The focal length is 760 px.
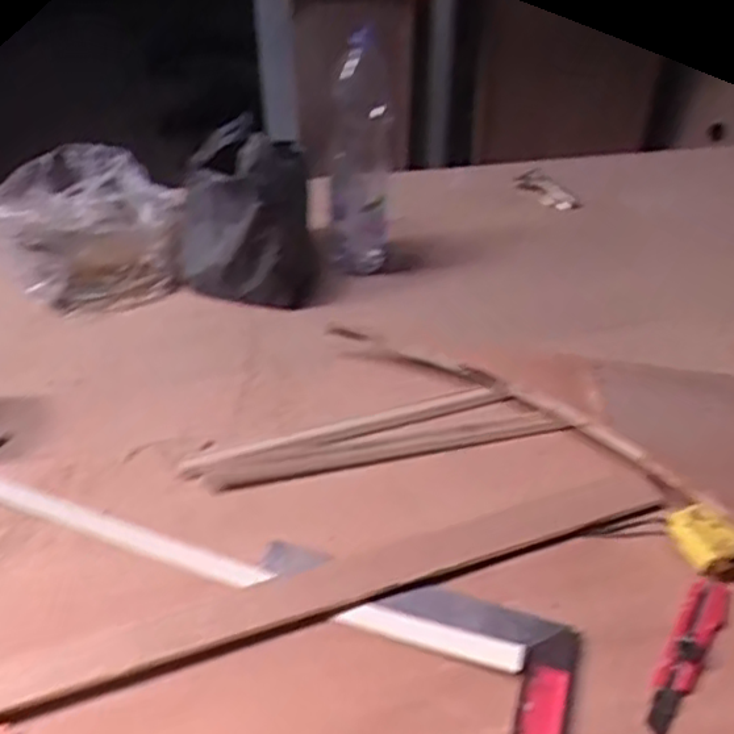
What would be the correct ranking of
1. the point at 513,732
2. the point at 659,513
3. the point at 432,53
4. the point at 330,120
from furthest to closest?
the point at 432,53 → the point at 330,120 → the point at 659,513 → the point at 513,732

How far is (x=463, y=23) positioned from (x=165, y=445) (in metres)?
1.411

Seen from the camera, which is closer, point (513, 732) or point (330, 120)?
point (513, 732)

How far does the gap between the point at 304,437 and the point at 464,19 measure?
4.480ft

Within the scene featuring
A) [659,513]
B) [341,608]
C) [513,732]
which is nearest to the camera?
[513,732]

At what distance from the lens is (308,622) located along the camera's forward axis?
2.292ft

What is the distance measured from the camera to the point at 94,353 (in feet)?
3.095

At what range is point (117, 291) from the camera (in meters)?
1.013

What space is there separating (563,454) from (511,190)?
0.598 metres

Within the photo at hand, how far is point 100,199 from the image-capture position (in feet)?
3.656

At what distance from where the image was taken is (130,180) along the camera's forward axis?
107.5 cm

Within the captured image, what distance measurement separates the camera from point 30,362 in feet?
3.089

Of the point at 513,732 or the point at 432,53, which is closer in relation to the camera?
the point at 513,732

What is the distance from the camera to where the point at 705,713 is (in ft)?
2.060

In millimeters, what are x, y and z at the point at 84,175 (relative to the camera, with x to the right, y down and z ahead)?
(-408, -277, 1094)

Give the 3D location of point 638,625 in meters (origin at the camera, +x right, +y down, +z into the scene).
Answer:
(0.246, 0.234, 0.685)

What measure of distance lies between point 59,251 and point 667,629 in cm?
84.8

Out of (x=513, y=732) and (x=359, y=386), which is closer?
(x=513, y=732)

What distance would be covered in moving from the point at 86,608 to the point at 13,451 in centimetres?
23.2

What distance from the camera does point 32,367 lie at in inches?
36.85

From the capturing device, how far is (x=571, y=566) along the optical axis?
723mm

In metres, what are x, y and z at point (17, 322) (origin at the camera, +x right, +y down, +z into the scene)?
(-0.453, -0.057, 0.982)

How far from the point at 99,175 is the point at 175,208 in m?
0.125
